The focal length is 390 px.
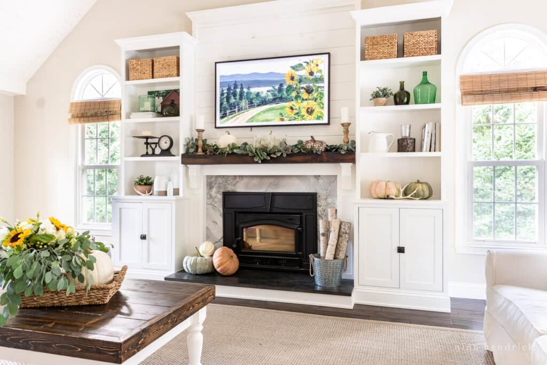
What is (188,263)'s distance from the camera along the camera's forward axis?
3982 mm

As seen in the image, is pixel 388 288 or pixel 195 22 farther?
pixel 195 22

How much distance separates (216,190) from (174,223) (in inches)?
23.0

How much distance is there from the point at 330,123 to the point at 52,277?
2878 millimetres

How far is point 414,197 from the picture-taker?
3.51 meters

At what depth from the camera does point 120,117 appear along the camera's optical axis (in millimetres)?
4750

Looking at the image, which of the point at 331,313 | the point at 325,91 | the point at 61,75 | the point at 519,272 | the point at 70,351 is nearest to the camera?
the point at 70,351

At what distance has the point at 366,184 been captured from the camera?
3912 millimetres

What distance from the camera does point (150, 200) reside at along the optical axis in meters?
4.14

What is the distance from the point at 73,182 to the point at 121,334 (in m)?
4.12

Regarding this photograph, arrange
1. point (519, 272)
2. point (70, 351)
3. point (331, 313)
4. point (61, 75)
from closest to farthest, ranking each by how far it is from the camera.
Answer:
point (70, 351) → point (519, 272) → point (331, 313) → point (61, 75)

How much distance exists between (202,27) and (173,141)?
4.33ft

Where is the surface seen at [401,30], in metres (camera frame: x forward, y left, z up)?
(3.81, -1.25, 1.48)

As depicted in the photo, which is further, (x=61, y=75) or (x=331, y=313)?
(x=61, y=75)

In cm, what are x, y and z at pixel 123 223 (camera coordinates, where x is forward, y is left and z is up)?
(426, 164, -45)

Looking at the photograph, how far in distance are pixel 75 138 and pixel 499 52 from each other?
16.2 feet

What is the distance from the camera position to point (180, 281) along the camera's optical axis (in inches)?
148

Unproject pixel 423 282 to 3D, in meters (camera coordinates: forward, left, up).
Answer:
(3.36, -1.29, -0.87)

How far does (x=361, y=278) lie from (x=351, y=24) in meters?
2.44

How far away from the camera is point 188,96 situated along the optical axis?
4262 mm

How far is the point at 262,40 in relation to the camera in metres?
4.14

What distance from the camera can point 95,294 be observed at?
1.84m

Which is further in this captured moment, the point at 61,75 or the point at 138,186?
the point at 61,75
